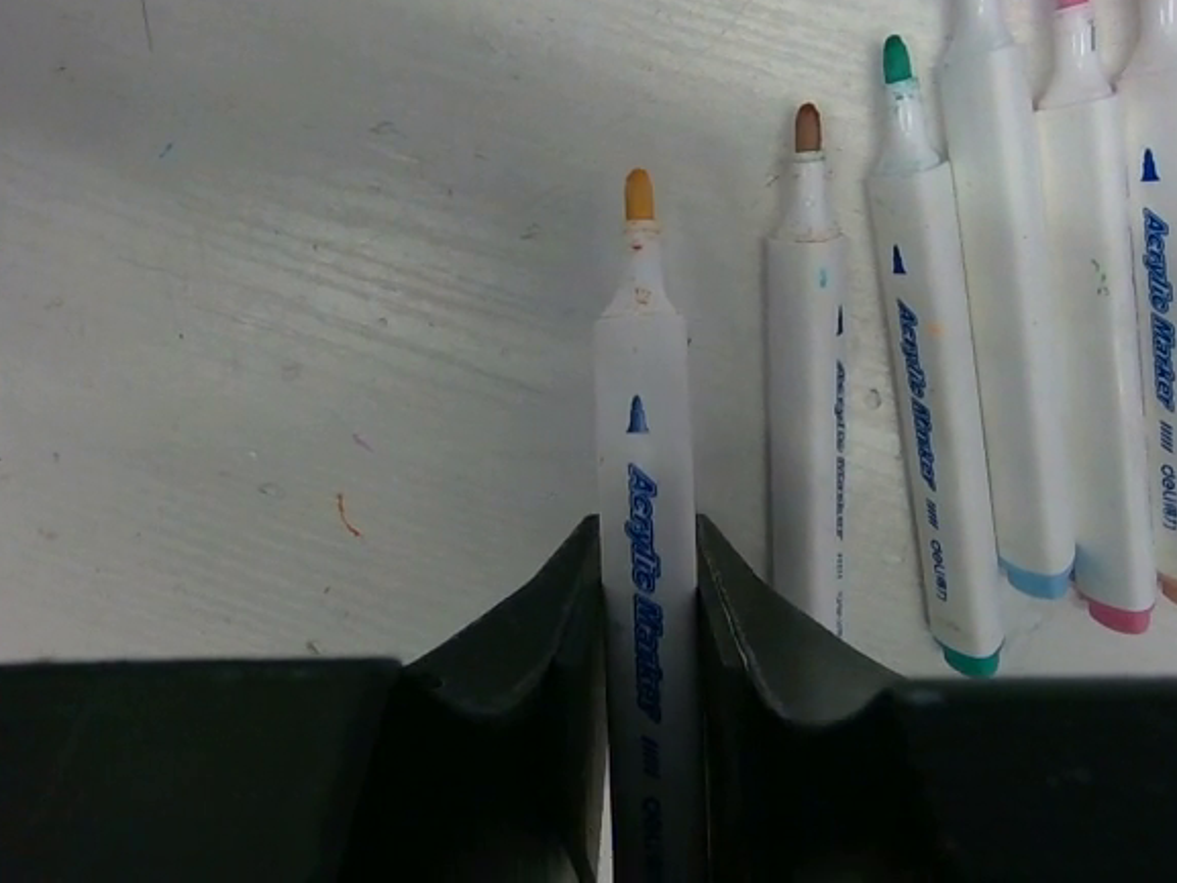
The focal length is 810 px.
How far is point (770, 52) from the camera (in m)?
0.125
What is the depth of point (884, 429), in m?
0.140
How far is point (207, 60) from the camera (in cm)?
13.0
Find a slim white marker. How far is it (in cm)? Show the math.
Pixel: (641, 333)
Edges: (602, 528), (693, 524)
Size in the image = sqrt((693 - 602)**2 + (528 - 524)**2) = 91 px
Real size ~ 1.2 cm
Depth = focal length * real size / size in the image = 810 * 1.2 / 91 = 10.7 cm
